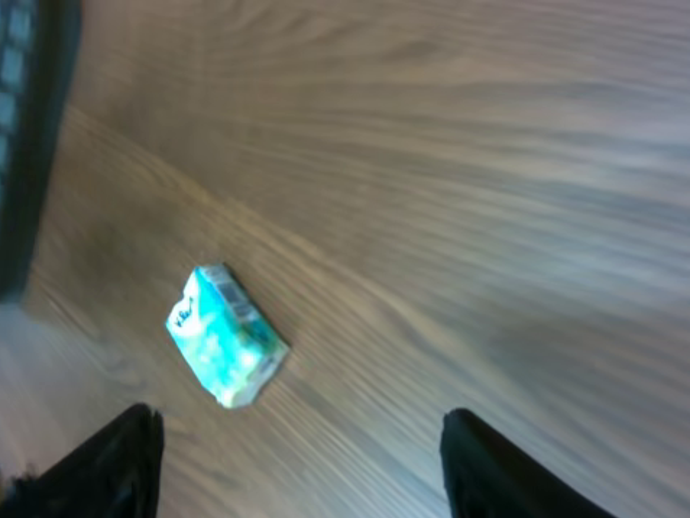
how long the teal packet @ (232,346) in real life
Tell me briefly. At its longest, the teal packet @ (232,346) measures roughly 77mm.
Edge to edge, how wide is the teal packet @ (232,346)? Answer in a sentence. The real-world width of the teal packet @ (232,346) is close to 55mm.
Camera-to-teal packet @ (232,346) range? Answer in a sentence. Looking through the camera, the teal packet @ (232,346) is about 262mm away.
